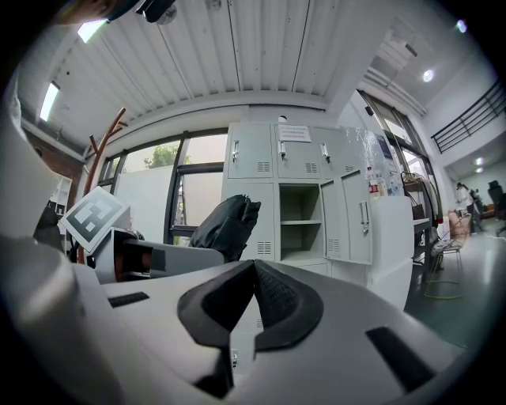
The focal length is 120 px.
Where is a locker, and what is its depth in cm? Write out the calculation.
Pixel: (250, 159)
Endpoints: (230, 152), (271, 151)
Size in the image = sqrt((271 - 230)^2 + (152 - 151)^2) = 41 px
Real size: about 25.0 cm
Depth = focal length * real size / size in the image = 120 * 25.0 / 41 = 73.2 cm
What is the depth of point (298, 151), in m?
0.698
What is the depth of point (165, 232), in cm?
125.8
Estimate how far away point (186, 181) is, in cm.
151.8
